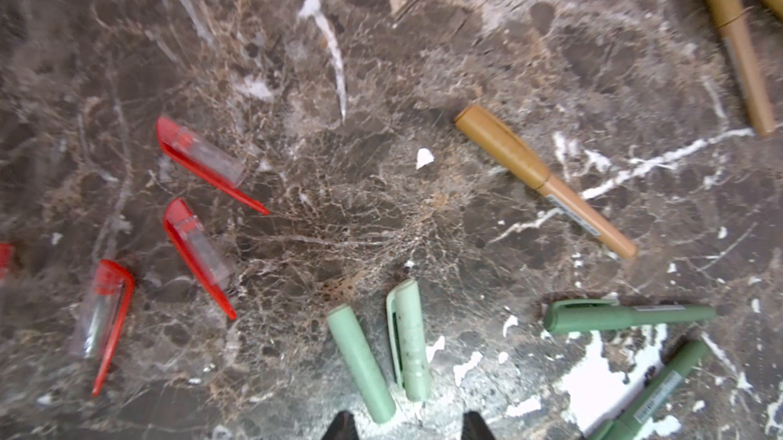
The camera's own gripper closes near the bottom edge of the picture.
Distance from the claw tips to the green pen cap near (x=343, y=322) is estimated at 2.4 in.
